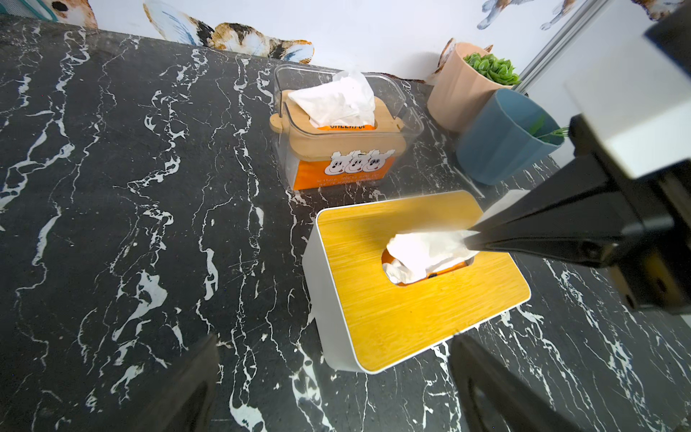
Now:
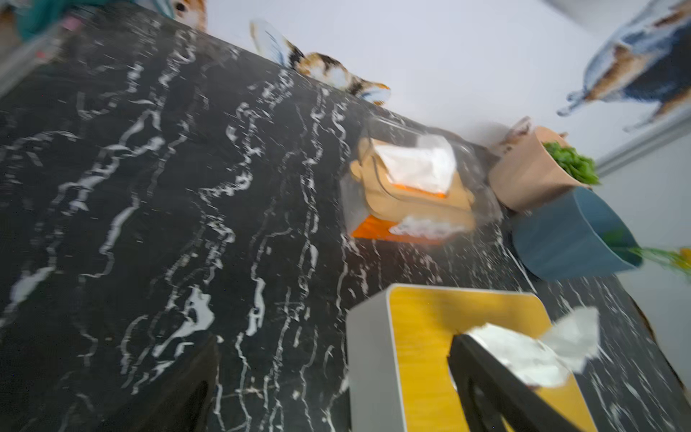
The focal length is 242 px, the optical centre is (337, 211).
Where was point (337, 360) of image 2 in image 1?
[300, 299]
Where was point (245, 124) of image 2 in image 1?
[162, 111]
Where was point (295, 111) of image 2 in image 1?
[215, 87]
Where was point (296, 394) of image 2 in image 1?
[264, 336]
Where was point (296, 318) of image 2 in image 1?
[252, 273]
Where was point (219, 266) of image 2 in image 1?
[163, 247]
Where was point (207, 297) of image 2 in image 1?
[157, 277]
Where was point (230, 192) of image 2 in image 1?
[160, 179]
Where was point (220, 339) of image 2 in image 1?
[179, 310]
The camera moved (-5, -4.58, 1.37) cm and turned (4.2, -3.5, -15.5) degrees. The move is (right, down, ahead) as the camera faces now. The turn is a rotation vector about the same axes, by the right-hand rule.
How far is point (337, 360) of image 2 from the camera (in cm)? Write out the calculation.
In image 1: (300, 299)
Lens distortion: small, but non-square pixels can throw off triangulation
Depth by eye ≈ 24.9 cm
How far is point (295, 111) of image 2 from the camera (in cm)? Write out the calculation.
In image 1: (215, 87)
Lens distortion: small, but non-square pixels can throw off triangulation
Depth by eye ≈ 39.7 cm
